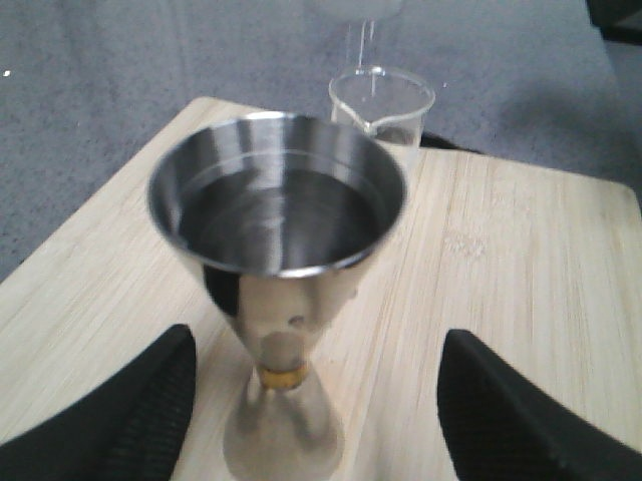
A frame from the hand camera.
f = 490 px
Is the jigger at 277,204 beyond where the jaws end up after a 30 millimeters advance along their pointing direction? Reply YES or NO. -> NO
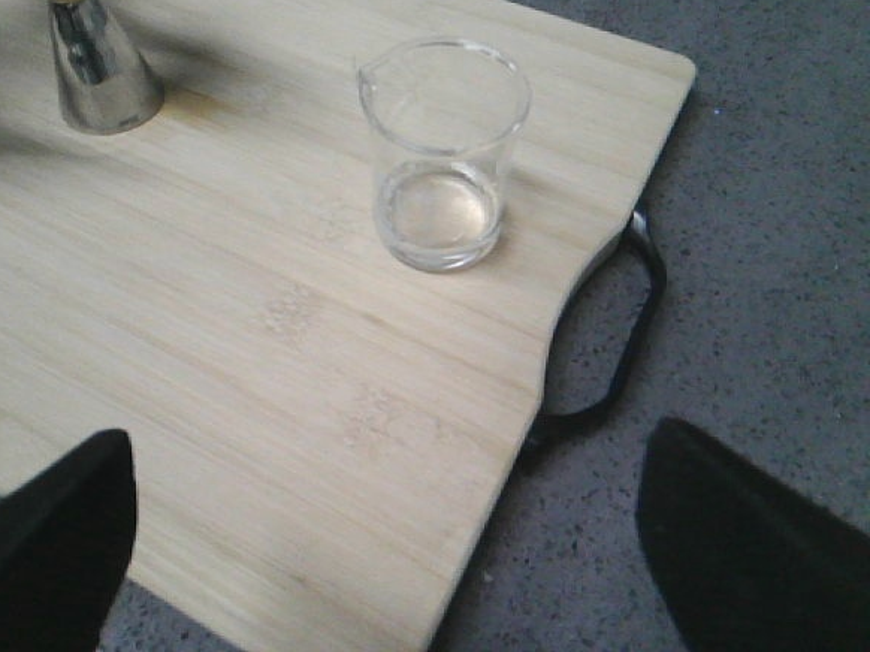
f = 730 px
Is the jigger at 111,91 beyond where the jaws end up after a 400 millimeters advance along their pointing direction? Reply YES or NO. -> NO
